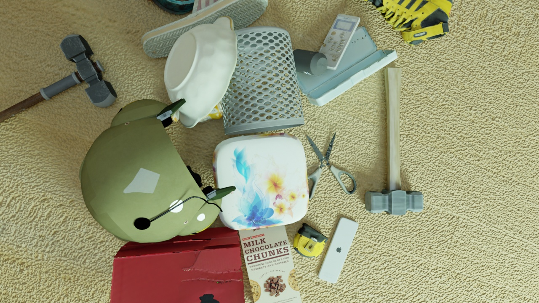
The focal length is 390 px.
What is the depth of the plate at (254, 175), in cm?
76.1
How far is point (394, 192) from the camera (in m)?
0.824
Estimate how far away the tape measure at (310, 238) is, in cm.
83.8
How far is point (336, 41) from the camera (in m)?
0.807
